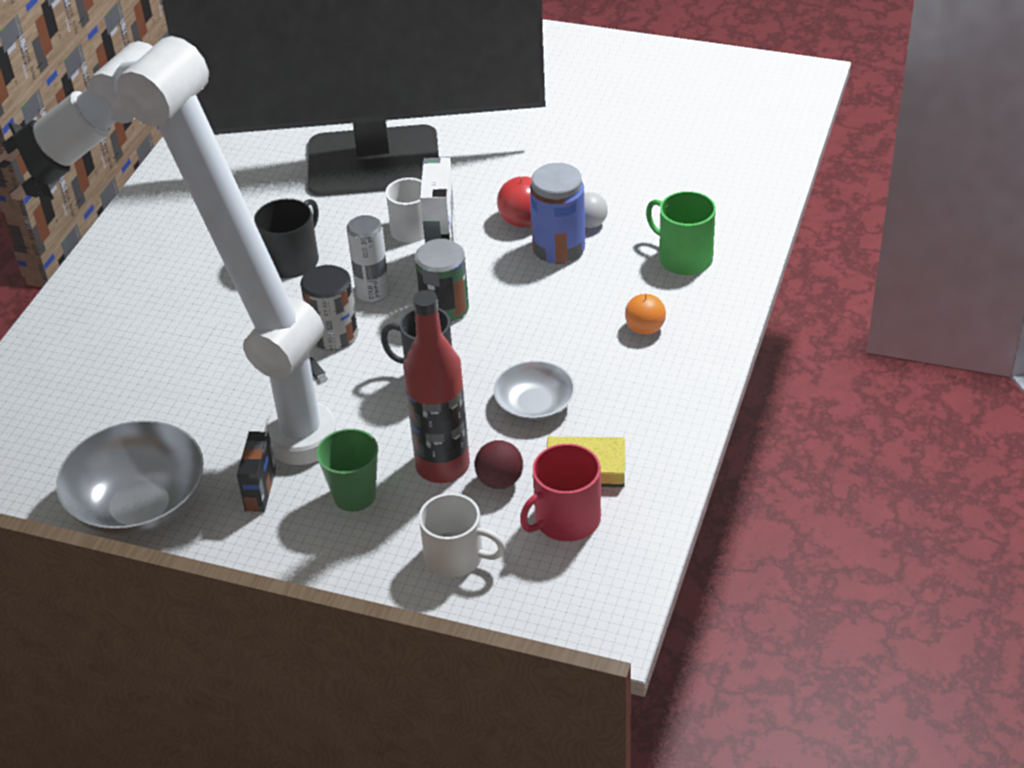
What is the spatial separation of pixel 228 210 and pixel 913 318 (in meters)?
1.68

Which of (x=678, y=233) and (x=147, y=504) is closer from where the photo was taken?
(x=147, y=504)

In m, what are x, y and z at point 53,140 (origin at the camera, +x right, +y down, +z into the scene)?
(-0.603, -0.320, 2.233)

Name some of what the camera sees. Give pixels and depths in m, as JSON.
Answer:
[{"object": "mug", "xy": [405, 210], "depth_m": 2.642}, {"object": "bowl", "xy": [131, 477], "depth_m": 2.336}]

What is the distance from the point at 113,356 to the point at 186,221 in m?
0.32

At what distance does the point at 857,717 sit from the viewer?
2799 mm

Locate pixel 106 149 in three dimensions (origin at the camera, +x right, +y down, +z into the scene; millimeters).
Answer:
(-906, -524, 3792)

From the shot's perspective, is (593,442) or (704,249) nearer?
(593,442)

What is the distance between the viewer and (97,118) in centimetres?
222.3

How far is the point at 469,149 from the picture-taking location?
112.56 inches

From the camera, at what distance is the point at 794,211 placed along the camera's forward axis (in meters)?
2.70

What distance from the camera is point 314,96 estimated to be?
8.996 feet

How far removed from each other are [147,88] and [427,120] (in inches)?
38.99

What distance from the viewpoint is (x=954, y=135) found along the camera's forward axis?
118.78 inches

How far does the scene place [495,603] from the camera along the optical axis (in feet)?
7.07

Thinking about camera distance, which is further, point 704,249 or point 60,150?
point 704,249

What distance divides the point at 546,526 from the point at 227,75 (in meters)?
0.97

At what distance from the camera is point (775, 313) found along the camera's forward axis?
11.560ft
